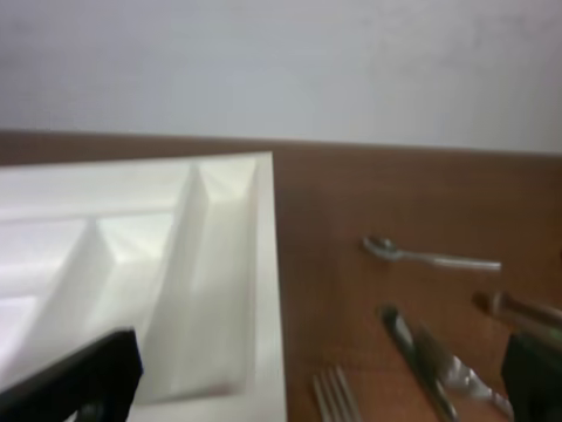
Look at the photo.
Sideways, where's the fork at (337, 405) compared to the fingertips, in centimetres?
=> My estimate is 1.3 cm to the right.
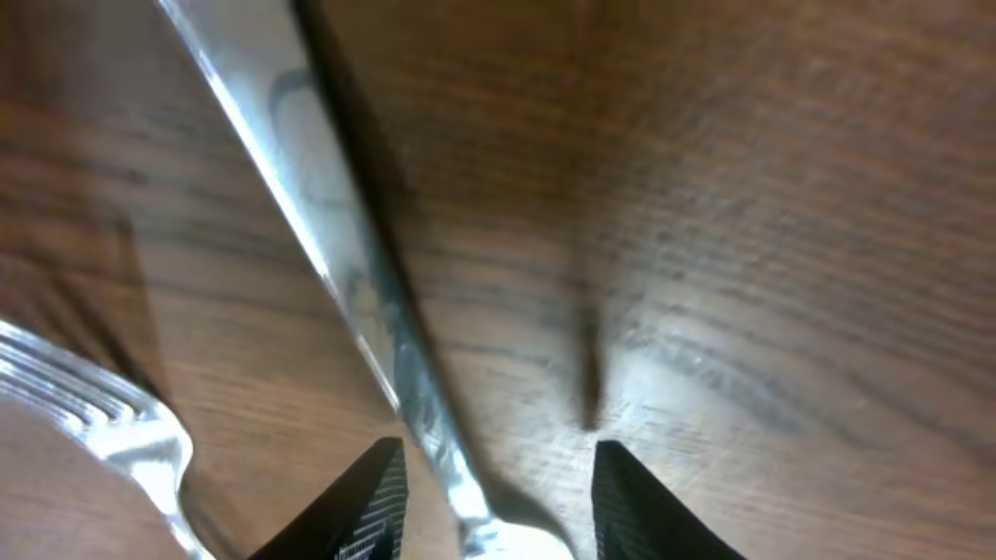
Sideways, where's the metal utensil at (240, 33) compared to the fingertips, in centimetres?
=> My estimate is 3.7 cm to the left.
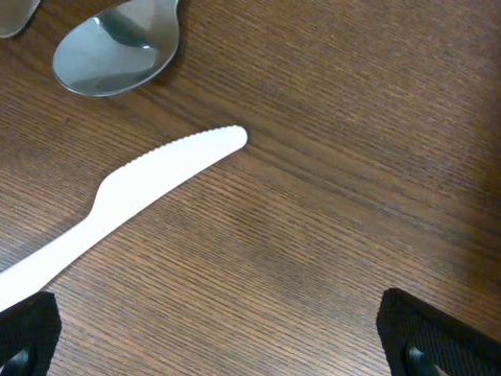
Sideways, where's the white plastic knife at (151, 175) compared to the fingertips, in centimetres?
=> My estimate is 3.2 cm to the left.
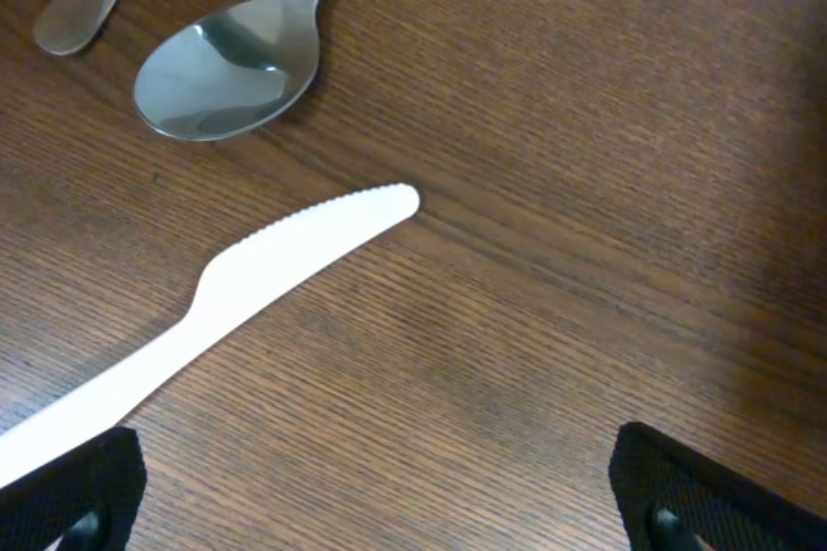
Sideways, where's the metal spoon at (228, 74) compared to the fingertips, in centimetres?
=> My estimate is 4.6 cm to the left.
